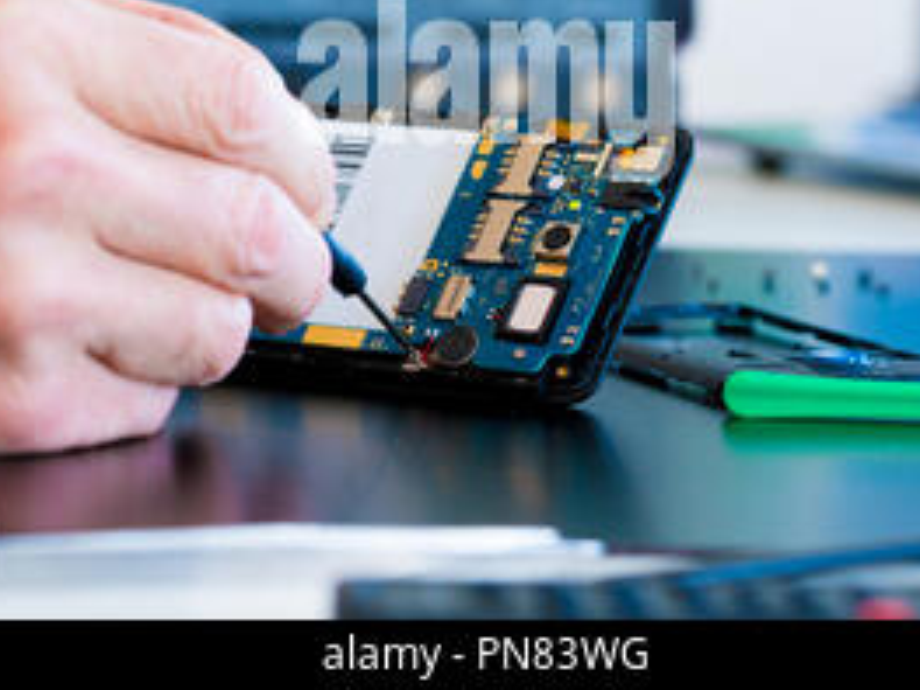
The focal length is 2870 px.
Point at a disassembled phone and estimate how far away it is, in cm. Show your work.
Location: (484, 260)
Endpoints: (243, 362), (680, 183)
Size in pixels = √((680 - 243)² + (362 - 183)²) = 472 px
Physical size ≈ 8.6 cm
Distance = focal length · physical size / size in pixels = 2870 · 8.6 / 472 = 52.3 cm
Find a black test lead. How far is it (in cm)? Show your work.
Location: (358, 288)
Endpoints: (323, 236), (414, 359)
Size in pixels = √((414 - 323)² + (359 - 236)²) = 153 px
Physical size ≈ 2.7 cm
Distance = focal length · physical size / size in pixels = 2870 · 2.7 / 153 = 50.6 cm
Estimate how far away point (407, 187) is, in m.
0.548
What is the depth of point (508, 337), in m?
0.509
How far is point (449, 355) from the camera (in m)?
0.511
